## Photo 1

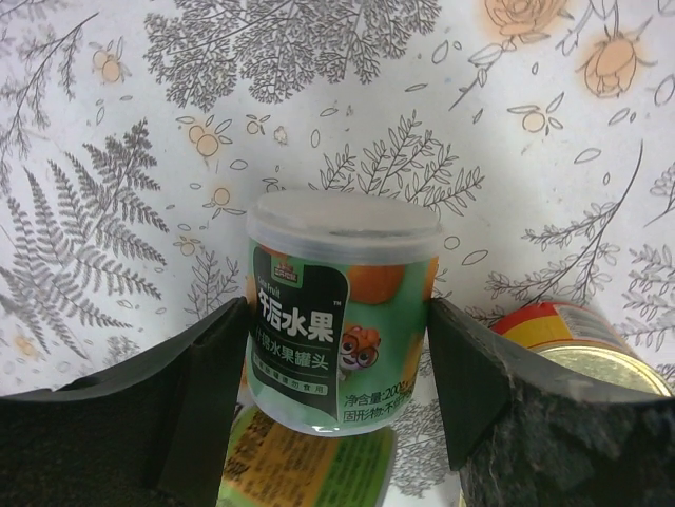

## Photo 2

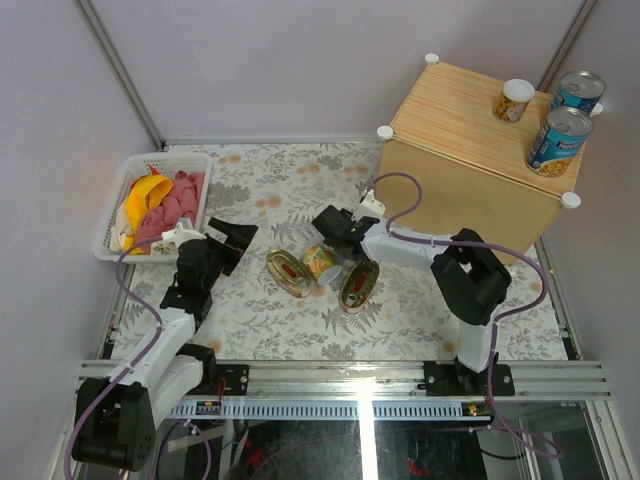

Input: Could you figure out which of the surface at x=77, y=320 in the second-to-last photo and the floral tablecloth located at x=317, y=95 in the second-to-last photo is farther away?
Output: The surface at x=77, y=320 in the second-to-last photo.
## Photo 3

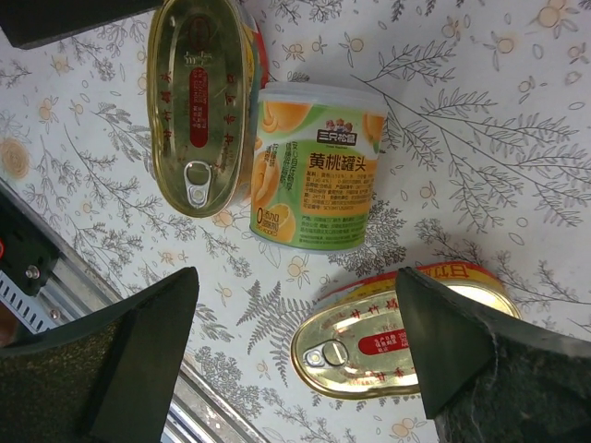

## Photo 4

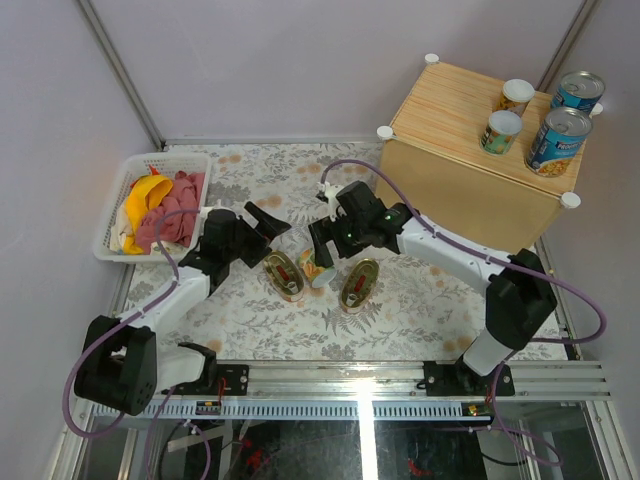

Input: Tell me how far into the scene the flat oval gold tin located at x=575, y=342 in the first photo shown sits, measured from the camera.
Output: Approximately 129 mm.
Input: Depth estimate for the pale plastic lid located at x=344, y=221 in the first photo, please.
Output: Approximately 128 mm.
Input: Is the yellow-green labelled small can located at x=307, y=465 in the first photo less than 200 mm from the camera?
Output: Yes.
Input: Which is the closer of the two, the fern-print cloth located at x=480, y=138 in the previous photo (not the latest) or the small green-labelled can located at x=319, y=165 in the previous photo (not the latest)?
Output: The small green-labelled can.
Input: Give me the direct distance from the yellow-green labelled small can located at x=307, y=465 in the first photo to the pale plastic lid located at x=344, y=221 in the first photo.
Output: Approximately 85 mm.
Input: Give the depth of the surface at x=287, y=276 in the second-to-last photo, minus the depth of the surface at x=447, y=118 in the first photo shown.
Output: 126 mm.
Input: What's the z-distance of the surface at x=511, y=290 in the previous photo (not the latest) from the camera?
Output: Approximately 239 mm.
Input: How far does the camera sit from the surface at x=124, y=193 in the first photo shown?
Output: Approximately 208 mm.
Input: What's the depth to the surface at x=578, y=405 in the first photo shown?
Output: Approximately 56 mm.
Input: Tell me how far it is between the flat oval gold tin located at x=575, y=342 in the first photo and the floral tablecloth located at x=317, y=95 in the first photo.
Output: Approximately 133 mm.
